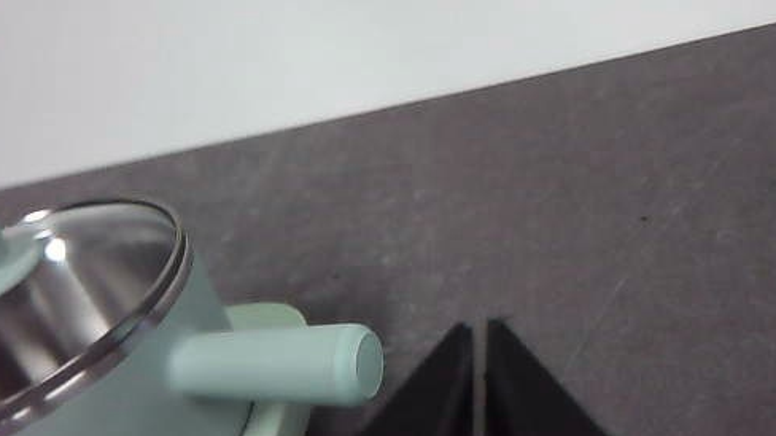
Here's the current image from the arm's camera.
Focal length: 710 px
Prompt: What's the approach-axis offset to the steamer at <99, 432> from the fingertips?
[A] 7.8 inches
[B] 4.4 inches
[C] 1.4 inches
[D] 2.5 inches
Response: B

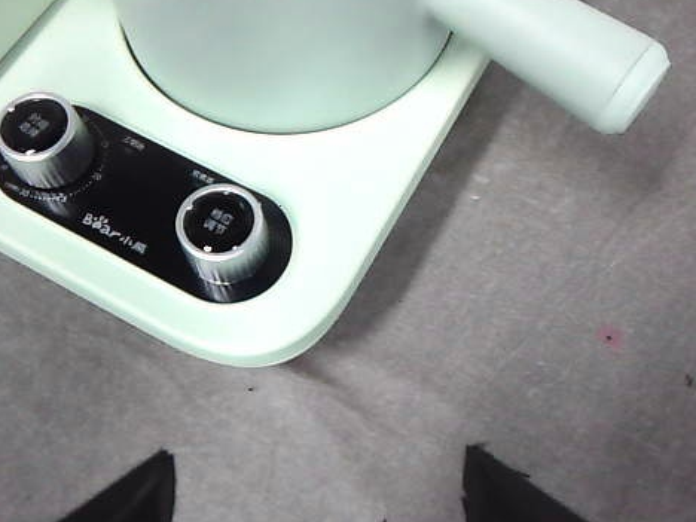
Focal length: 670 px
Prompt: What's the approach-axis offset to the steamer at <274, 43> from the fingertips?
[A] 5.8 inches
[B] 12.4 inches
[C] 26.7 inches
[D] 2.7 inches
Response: A

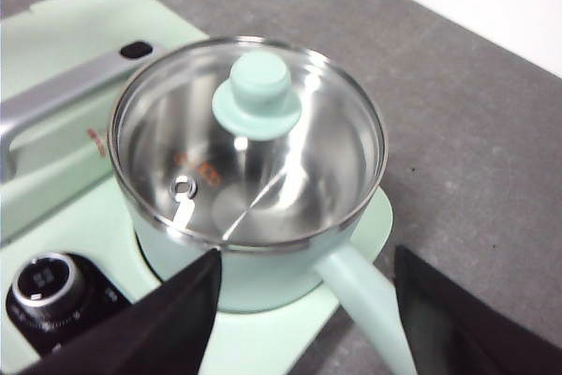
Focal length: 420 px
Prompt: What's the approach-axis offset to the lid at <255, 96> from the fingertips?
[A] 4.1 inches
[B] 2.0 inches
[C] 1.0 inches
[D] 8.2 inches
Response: A

